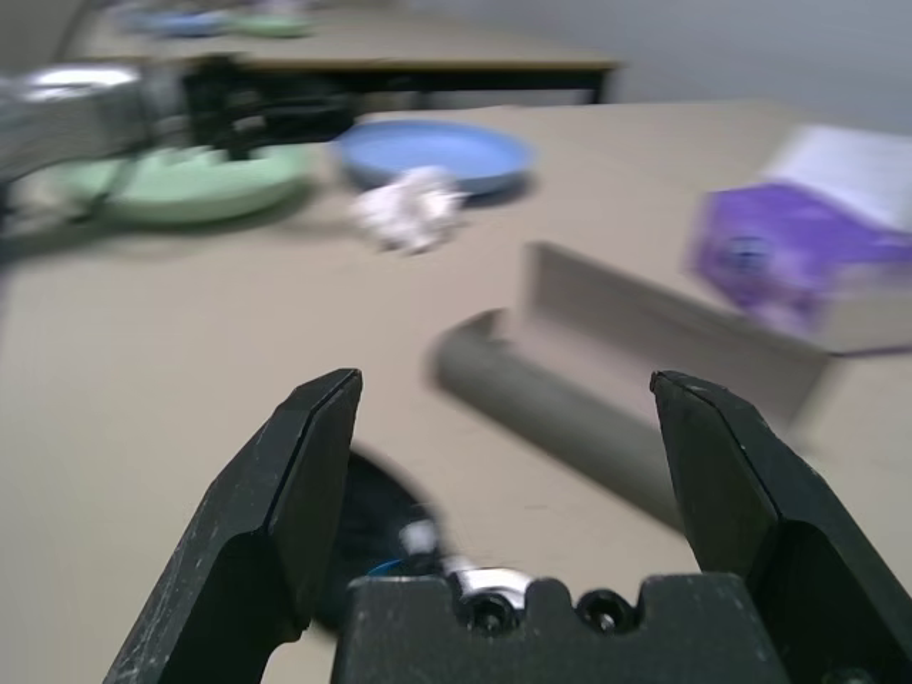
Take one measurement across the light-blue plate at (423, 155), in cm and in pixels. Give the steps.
True span ≈ 17.8 cm
Edges: (335, 148), (531, 164)
Apparent span = sqrt((531 - 335)^2 + (164 - 148)^2) = 197 px
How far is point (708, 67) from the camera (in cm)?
151.2
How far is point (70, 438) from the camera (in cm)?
21.9
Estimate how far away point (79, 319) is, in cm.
28.4
